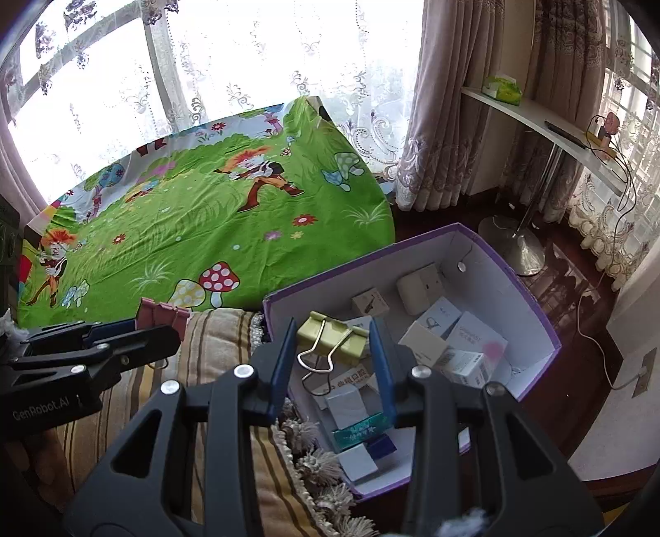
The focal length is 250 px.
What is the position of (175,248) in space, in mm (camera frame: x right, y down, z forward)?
(-258, -13, 356)

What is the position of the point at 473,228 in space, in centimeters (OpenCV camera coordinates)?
(74.0, -14.8, 119.5)

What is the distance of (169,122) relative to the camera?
0.612m

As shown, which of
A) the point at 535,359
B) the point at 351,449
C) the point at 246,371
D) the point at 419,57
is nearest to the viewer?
the point at 246,371

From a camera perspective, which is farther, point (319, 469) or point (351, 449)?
point (351, 449)

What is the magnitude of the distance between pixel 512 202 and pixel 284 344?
172.8 cm

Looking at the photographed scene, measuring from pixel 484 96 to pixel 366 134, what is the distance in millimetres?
519

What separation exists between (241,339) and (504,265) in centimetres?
33.7

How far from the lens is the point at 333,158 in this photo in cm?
43.0

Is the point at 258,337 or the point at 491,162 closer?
the point at 258,337

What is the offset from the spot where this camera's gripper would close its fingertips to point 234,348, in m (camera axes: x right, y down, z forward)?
(-0.089, 0.045, 0.074)

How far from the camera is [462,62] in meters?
0.616

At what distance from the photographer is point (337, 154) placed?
425 millimetres

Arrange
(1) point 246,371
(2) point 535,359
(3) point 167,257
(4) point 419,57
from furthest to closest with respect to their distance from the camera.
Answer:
1. (4) point 419,57
2. (3) point 167,257
3. (2) point 535,359
4. (1) point 246,371

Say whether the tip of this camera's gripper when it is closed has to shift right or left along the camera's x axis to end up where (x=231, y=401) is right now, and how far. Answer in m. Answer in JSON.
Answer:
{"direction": "left", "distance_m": 0.032}

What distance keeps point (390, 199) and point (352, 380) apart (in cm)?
104.2

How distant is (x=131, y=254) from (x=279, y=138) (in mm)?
438

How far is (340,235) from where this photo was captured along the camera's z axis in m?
0.350

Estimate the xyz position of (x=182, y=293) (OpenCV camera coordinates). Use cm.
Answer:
(-20.4, 5.0, 29.8)

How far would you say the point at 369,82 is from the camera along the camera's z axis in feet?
2.520

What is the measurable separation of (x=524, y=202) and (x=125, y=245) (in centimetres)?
181.1

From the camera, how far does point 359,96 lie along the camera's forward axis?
2.623 feet

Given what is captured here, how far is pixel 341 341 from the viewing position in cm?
11.3

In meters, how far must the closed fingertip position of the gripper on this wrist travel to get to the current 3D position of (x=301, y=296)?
0.184

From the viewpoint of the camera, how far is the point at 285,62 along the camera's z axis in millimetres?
628

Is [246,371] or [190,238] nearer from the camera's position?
[246,371]

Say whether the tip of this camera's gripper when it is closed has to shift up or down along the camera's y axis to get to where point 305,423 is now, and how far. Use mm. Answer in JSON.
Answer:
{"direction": "down", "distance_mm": 106}
